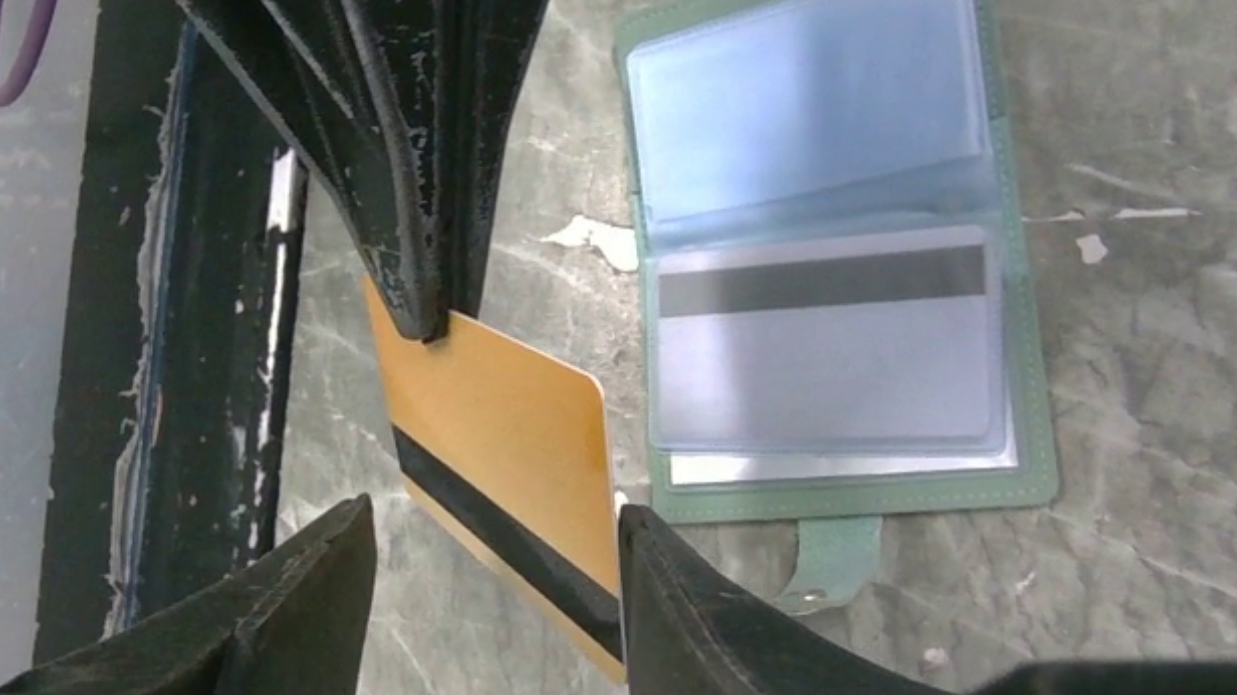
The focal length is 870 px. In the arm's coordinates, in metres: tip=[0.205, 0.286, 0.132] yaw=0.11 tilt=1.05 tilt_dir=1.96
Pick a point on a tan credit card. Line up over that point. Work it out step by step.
Tan credit card: pixel (492, 404)
Spot straight below the gripper: (504, 524)
Error right in the picture ≈ 0.003 m
Error up in the picture ≈ 0.020 m
Picture right, in the arm's axes = (cos(yaw), sin(yaw)) = (cos(0.11), sin(0.11)) = (0.994, 0.110)
Picture up, in the arm's axes = (-sin(yaw), cos(yaw)) = (-0.110, 0.994)
Move = error right × picture right + error up × picture up = 0.003 × (0.994, 0.110) + 0.020 × (-0.110, 0.994) = (0.001, 0.020) m
New position = tip + move = (0.205, 0.286) + (0.001, 0.020) = (0.206, 0.306) m
Distance to move = √(0.001² + 0.020²) = 0.02002 m
Lined up before moving (within 0.02 m)? 0.02002 ≥ 0.02, so no
